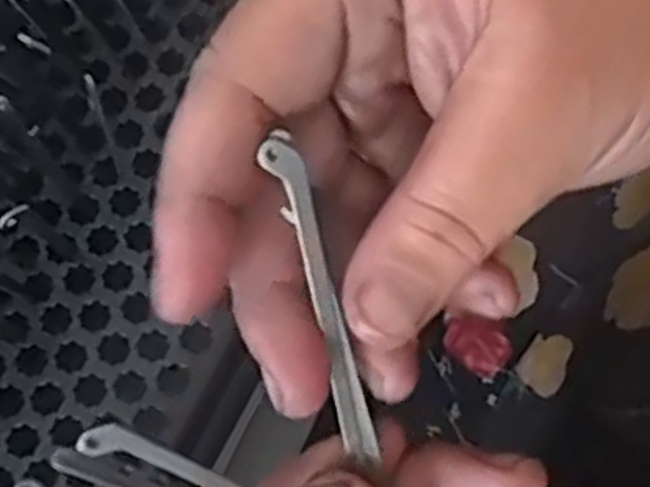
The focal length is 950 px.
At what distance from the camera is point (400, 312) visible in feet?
0.57

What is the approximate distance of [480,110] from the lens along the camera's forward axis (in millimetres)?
172

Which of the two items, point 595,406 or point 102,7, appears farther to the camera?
point 595,406

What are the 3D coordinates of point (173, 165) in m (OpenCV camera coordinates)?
(-0.028, -0.014, 0.176)

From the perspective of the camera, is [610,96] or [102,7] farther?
[102,7]

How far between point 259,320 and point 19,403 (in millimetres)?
87

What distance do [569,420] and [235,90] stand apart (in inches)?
7.15

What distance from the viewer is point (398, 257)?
176 millimetres

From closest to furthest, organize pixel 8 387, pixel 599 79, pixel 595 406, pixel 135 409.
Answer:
pixel 599 79 < pixel 135 409 < pixel 8 387 < pixel 595 406

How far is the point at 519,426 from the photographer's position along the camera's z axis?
1.087 ft

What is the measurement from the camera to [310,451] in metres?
0.21

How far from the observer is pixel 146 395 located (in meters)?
0.20

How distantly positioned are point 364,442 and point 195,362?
0.04 meters

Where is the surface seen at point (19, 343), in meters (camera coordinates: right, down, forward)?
(-0.079, 0.026, 0.244)

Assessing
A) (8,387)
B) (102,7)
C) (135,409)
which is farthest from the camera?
(102,7)

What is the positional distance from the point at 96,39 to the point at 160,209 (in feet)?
0.35

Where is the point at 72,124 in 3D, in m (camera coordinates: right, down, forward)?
(-0.069, -0.032, 0.261)

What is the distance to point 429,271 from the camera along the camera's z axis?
0.18 metres

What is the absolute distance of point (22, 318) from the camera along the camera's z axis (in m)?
0.24

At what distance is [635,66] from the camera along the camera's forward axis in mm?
170

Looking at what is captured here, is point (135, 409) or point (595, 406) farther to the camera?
point (595, 406)

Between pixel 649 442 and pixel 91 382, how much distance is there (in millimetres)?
162
